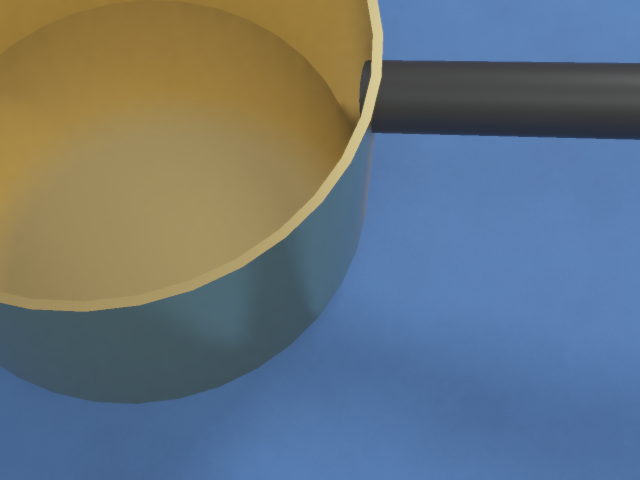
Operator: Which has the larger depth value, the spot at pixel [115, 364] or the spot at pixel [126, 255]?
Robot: spot at pixel [126, 255]
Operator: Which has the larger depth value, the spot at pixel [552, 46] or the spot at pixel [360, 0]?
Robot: spot at pixel [552, 46]
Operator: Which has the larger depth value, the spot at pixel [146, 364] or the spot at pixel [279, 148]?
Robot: spot at pixel [279, 148]
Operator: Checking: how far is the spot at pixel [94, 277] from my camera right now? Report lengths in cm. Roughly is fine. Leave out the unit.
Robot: 44
